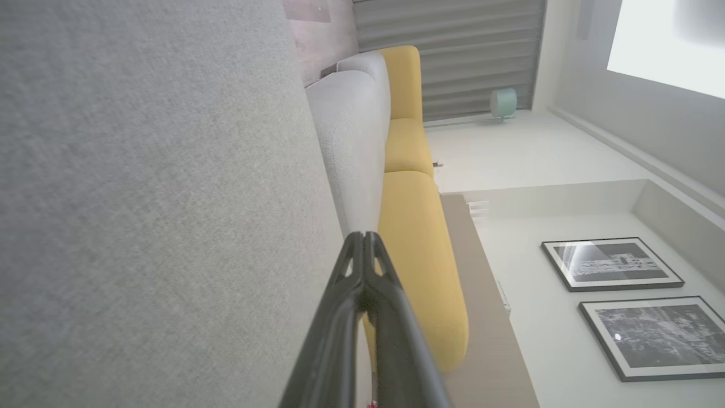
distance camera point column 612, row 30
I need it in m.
2.383 metres.
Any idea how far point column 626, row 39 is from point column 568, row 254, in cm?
199.0 centimetres.
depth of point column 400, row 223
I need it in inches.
51.3 inches.
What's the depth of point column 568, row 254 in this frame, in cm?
169.6 centimetres.
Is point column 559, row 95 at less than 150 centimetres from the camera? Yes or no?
No.
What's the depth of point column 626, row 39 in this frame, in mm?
2158 millimetres.
